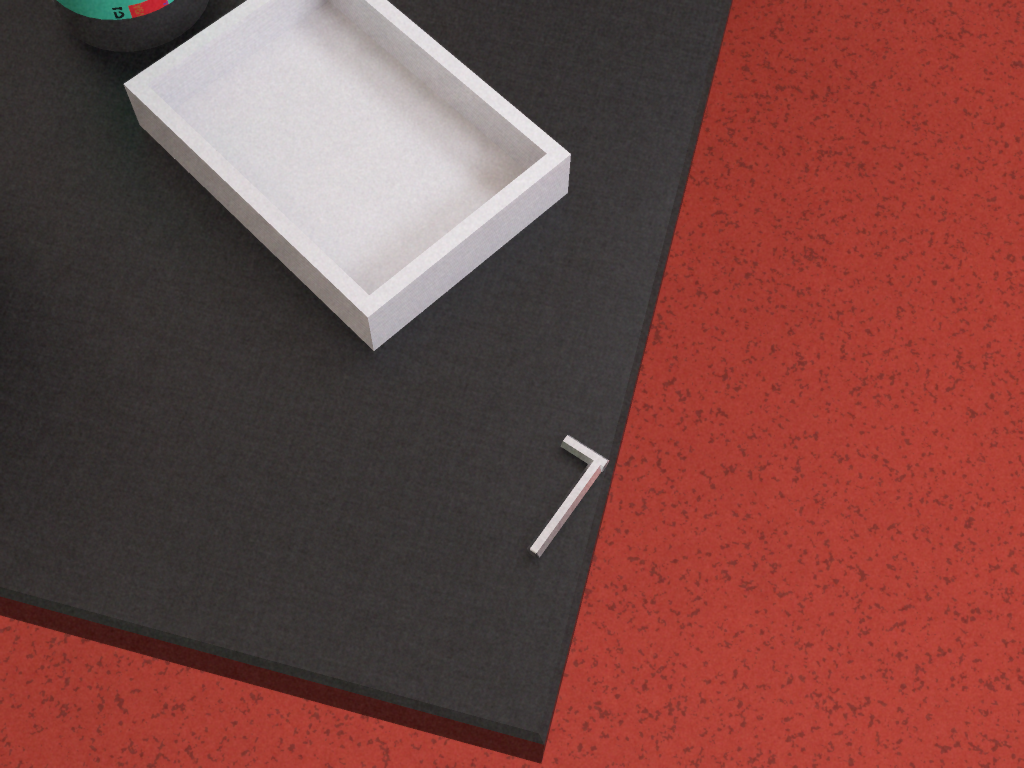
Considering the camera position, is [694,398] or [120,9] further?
[694,398]

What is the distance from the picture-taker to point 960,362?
3.801ft

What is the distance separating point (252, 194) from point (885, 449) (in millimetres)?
848

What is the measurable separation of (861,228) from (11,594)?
3.294 ft

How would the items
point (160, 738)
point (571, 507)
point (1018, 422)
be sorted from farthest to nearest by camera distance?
point (1018, 422) → point (160, 738) → point (571, 507)

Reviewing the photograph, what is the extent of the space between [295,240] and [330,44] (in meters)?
0.086

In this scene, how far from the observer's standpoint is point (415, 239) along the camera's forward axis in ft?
1.279

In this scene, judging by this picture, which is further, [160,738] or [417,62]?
[160,738]

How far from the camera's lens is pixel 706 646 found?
1.045 meters

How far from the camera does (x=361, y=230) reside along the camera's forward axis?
0.391m

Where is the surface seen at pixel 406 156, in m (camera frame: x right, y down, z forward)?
(-0.032, -0.069, 0.403)

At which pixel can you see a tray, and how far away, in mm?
(351, 150), 404 mm

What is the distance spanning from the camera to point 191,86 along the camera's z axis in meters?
0.409

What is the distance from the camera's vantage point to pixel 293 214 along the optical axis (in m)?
0.393

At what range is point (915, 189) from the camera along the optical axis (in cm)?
123.9

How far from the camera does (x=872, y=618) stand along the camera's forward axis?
3.465 feet

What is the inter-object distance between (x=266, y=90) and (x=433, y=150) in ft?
0.188

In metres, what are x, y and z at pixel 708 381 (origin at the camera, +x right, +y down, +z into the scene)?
(0.171, -0.002, 1.148)
